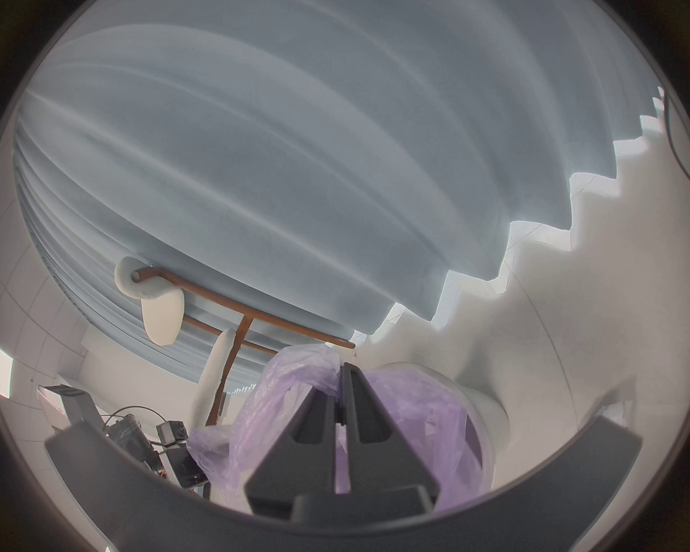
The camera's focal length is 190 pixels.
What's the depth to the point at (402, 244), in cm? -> Around 35.9 centimetres.
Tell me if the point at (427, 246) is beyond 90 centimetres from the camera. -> no
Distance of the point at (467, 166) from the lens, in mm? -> It's roughly 230 millimetres from the lens.
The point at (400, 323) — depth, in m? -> That's 0.548 metres.
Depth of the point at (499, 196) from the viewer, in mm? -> Roughly 280 millimetres.
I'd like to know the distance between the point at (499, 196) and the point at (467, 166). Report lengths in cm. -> Around 12.1 centimetres, point to point.
